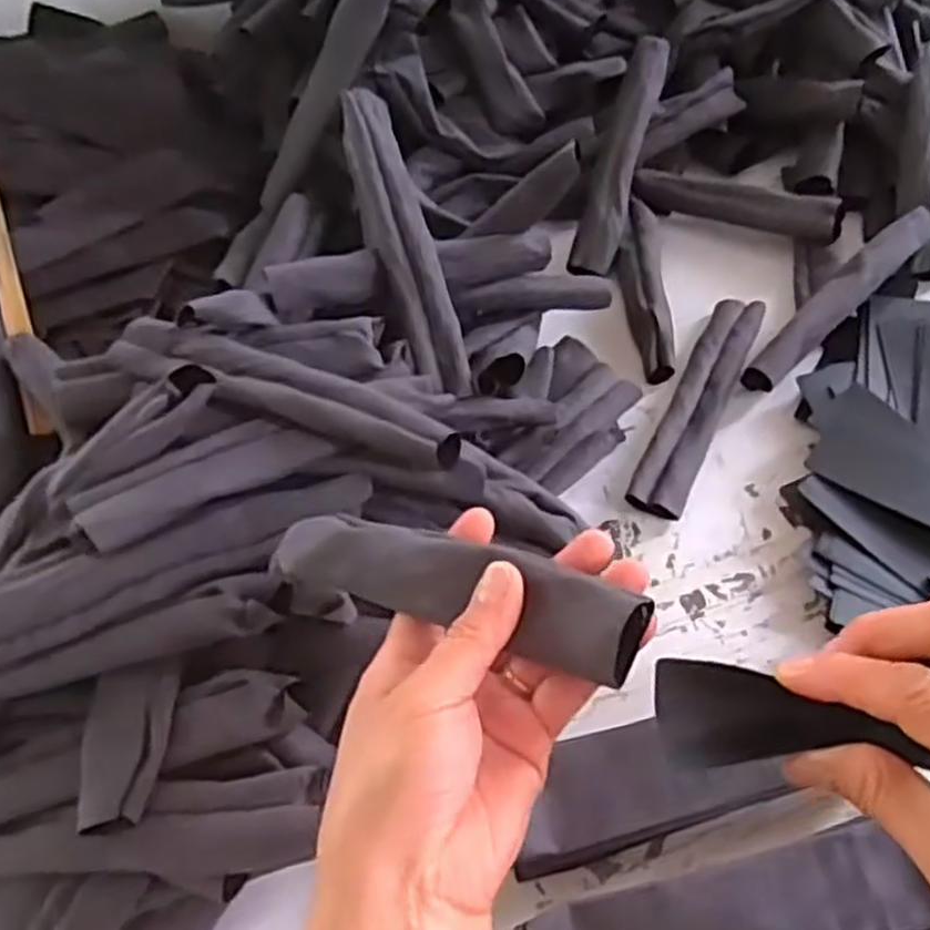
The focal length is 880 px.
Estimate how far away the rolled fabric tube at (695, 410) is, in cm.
56.7
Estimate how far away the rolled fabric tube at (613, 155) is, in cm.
66.5
